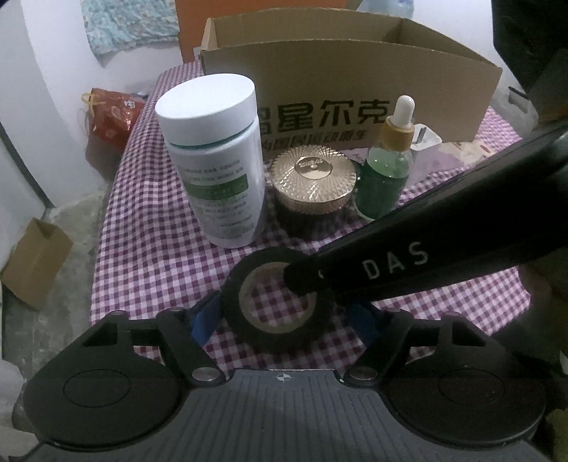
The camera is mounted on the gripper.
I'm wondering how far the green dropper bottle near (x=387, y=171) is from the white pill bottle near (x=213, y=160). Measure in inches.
approx. 4.1 in
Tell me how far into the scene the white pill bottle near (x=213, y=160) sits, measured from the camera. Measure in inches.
approx. 4.7 in
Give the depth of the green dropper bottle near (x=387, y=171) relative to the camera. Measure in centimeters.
approx. 15.5 cm
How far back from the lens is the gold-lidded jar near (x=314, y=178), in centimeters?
approx. 16.0 cm
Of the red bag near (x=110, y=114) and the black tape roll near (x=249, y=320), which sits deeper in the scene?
the red bag
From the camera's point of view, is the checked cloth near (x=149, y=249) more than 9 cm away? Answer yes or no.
yes
